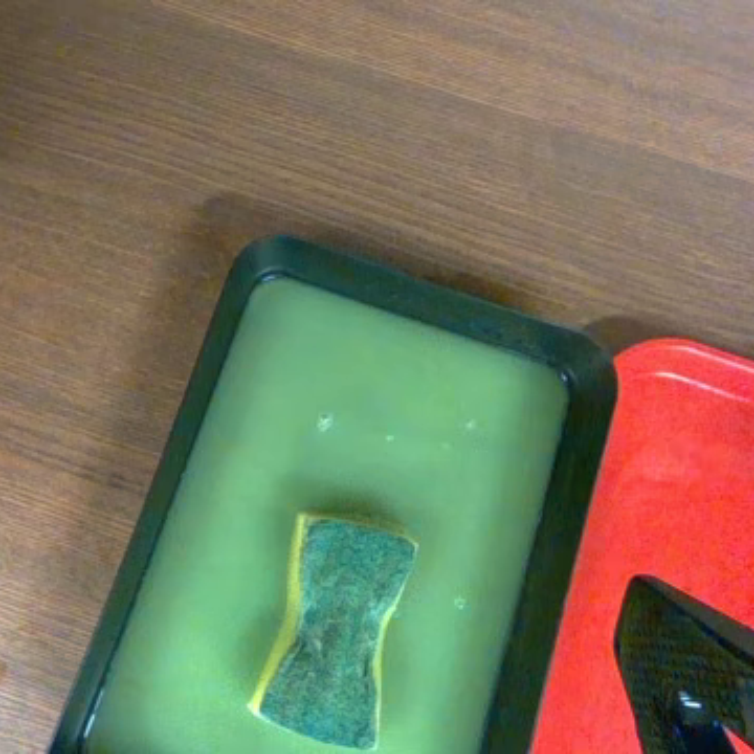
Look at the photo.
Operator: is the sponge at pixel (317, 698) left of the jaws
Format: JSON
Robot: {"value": false}
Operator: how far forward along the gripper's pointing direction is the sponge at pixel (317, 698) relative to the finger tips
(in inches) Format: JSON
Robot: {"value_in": 5.2}
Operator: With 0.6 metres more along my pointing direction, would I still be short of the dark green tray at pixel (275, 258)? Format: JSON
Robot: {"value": false}
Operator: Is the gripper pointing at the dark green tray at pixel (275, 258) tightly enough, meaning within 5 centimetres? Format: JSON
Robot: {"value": true}
